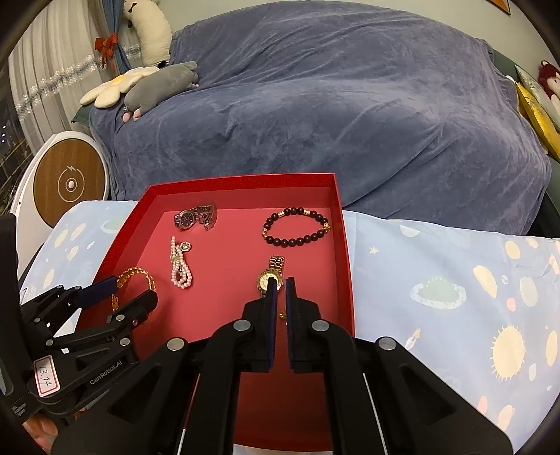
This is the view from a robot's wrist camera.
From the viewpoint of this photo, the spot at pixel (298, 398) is 12.4 cm away.
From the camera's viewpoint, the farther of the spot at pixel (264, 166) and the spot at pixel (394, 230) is the spot at pixel (264, 166).
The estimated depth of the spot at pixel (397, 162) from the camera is 56.0 cm.
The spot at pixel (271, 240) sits 22.6 cm from the camera.
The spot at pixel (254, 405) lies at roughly 12.3 cm from the camera.
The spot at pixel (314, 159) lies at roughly 63.5 cm from the camera.
